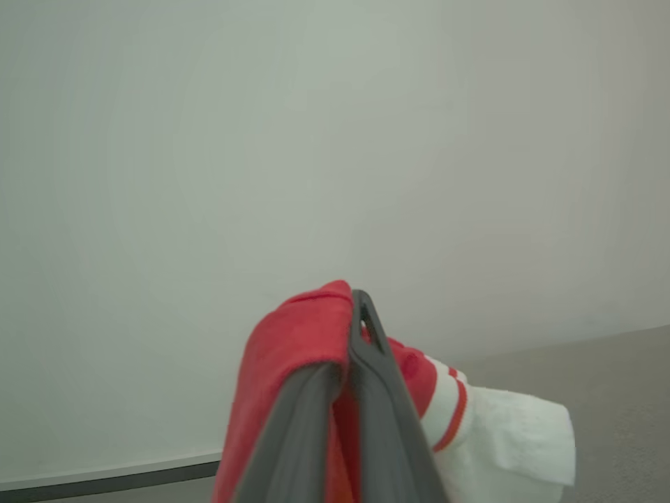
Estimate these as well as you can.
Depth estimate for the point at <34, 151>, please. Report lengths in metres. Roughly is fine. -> 0.67 metres
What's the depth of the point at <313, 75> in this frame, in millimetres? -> 719 millimetres
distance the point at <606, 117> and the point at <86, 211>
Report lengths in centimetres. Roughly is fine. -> 118 centimetres
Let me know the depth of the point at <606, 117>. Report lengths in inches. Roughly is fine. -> 32 inches
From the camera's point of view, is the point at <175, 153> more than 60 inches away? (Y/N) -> N
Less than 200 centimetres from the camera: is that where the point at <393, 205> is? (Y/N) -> Y
